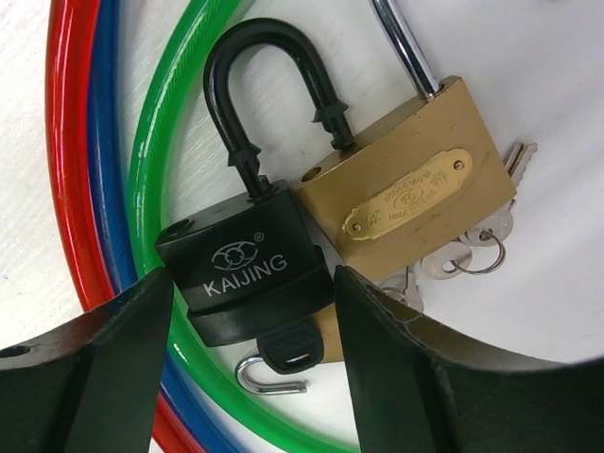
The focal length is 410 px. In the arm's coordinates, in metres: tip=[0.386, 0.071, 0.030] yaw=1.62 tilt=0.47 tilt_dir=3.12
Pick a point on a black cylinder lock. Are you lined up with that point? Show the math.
Black cylinder lock: pixel (241, 255)
Where the gripper would land: (253, 274)
Offset right in the picture ≈ -0.004 m
Offset up in the picture ≈ 0.009 m
Picture right, in the arm's axes = (cos(yaw), sin(yaw)) = (cos(1.62), sin(1.62)) = (-0.049, 0.999)
Picture up, in the arm's axes = (-sin(yaw), cos(yaw)) = (-0.999, -0.049)
Move = offset right × picture right + offset up × picture up = -0.004 × (-0.049, 0.999) + 0.009 × (-0.999, -0.049) = (-0.009, -0.004) m
Target = tip + move = (0.386, 0.071) + (-0.009, -0.004) = (0.377, 0.067) m
Length of the move = √((-0.009)² + (-0.004)²) = 0.010 m
Lined up (within 0.02 m)? 0.010 < 0.02, so yes
